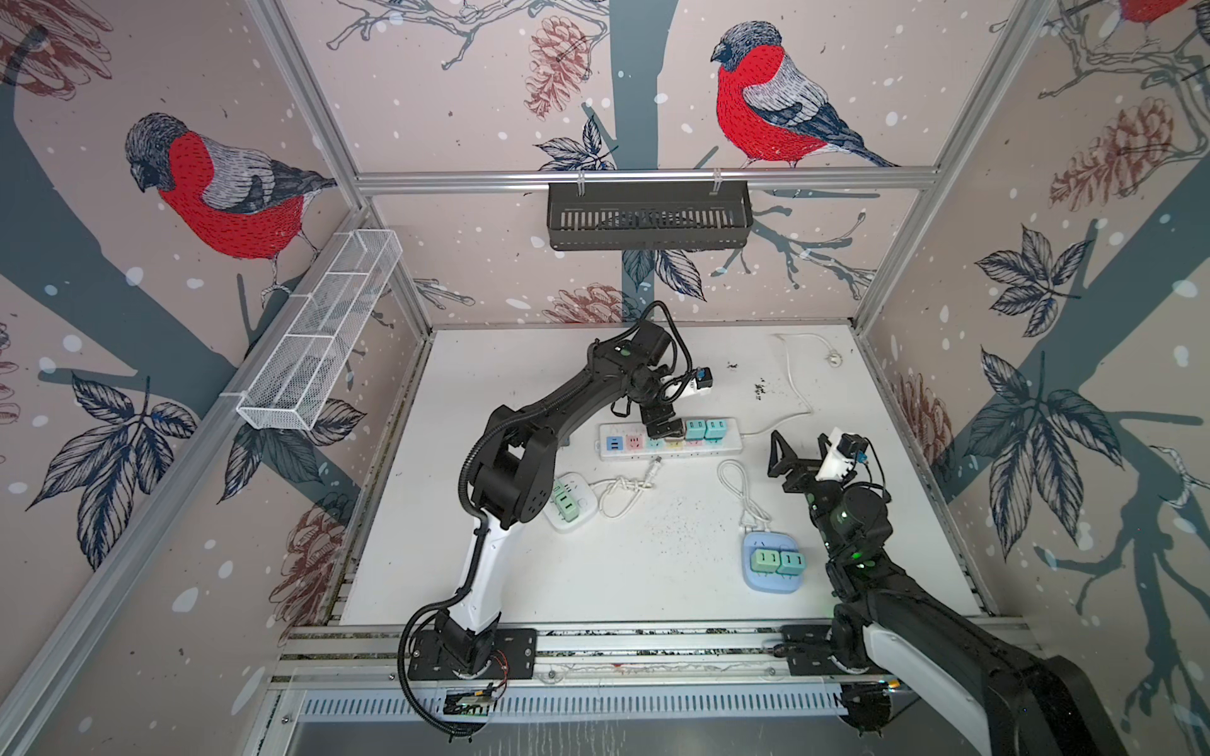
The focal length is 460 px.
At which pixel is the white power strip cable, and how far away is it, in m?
(784, 396), 1.083 m
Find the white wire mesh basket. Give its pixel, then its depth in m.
(311, 342), 0.778 m
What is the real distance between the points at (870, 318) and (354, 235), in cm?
124.6
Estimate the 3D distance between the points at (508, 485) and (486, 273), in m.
0.72
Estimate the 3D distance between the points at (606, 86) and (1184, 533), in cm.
103.1
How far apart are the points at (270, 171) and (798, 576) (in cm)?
112.8
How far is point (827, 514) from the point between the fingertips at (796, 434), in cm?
15.9
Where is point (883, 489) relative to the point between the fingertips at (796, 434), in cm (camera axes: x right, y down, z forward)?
5.7, 5.2, -16.9
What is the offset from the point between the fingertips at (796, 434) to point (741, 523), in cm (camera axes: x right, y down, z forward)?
-8.4, 18.2, 6.0
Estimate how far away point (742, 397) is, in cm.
108.4
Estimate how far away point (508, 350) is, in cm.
120.0
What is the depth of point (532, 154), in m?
0.93
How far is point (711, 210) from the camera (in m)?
0.96
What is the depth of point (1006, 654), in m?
0.47
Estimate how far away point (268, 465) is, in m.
0.75
